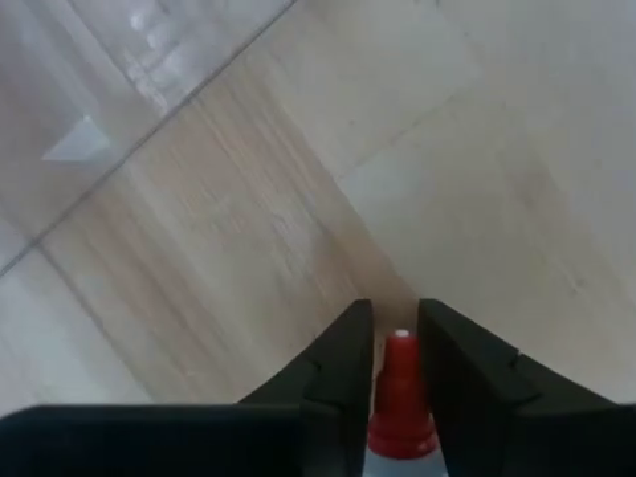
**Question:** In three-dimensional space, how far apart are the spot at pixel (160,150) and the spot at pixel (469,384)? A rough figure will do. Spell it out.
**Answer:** nine centimetres

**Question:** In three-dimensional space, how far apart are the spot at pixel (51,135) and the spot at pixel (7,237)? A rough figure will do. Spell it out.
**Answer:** three centimetres

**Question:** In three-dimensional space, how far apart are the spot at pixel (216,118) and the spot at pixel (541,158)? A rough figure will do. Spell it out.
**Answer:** eight centimetres

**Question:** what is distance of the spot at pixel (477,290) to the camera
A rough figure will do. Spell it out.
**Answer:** ten centimetres

